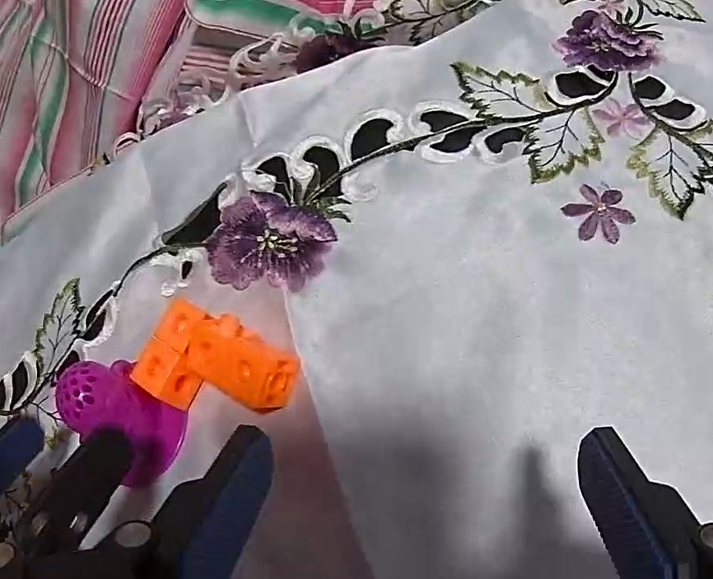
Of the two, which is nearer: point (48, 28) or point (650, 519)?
point (650, 519)

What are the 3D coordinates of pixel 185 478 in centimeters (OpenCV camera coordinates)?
(-7.0, 7.4, 18.4)

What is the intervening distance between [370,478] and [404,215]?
0.110m

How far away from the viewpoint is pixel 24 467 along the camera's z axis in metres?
0.167

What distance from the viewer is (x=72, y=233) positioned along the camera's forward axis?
27.9cm

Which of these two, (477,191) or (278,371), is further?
(477,191)

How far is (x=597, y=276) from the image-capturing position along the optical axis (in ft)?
0.575

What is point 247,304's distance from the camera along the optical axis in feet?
0.704

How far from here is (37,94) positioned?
0.387 metres

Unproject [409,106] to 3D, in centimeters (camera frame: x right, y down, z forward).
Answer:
(2.5, -9.2, 24.3)

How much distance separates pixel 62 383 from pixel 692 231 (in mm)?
259

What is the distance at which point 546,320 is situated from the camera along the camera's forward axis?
17.3 centimetres

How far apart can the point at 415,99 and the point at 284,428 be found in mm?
170

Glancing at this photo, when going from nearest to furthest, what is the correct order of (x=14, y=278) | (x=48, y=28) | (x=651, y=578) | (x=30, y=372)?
(x=651, y=578) → (x=30, y=372) → (x=14, y=278) → (x=48, y=28)

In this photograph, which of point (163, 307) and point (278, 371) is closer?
point (278, 371)

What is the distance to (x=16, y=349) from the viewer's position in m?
0.252

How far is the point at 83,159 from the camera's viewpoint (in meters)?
0.398

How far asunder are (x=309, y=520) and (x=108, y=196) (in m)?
0.227

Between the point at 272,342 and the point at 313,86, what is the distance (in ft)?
0.526

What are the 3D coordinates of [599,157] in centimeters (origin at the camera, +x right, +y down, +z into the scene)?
(10.7, -6.0, 20.1)

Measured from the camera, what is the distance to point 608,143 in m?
0.204

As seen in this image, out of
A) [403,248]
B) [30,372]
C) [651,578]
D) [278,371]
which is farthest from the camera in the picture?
[30,372]

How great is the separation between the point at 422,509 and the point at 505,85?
0.205m
